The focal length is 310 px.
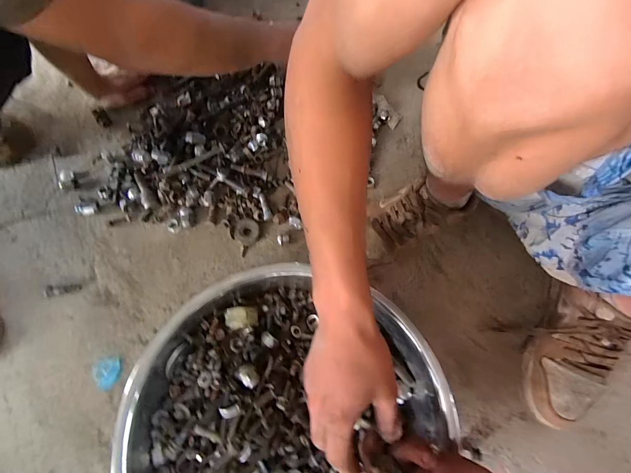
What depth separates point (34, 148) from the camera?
58.0cm

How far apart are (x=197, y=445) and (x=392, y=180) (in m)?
0.485

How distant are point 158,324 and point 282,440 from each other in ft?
0.866

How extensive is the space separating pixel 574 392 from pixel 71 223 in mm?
794

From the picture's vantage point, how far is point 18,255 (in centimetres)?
51.5

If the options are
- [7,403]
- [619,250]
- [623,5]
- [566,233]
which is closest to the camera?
[623,5]

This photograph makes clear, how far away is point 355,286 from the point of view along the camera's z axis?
0.874ft

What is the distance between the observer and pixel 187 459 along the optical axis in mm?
344

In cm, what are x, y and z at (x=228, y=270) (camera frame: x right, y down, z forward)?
(-14.1, 5.5, 50.9)

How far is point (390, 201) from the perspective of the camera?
0.484 m

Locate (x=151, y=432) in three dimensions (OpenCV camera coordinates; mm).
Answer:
(-185, 220, 354)

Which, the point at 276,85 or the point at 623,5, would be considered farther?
the point at 276,85

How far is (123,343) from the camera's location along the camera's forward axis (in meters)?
0.466

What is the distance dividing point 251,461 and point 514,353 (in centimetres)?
39.6

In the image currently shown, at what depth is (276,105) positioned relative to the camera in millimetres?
579

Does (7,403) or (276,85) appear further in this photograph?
(276,85)

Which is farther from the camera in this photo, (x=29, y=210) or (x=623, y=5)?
(x=29, y=210)

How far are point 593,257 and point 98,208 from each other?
0.703 metres

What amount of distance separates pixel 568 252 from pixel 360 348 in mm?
308

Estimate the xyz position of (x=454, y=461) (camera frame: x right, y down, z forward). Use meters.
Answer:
(0.125, 0.204, 0.284)

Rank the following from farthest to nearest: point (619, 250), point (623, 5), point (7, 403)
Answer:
1. point (7, 403)
2. point (619, 250)
3. point (623, 5)

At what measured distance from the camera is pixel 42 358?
0.462 metres

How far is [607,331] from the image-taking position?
1.286 ft
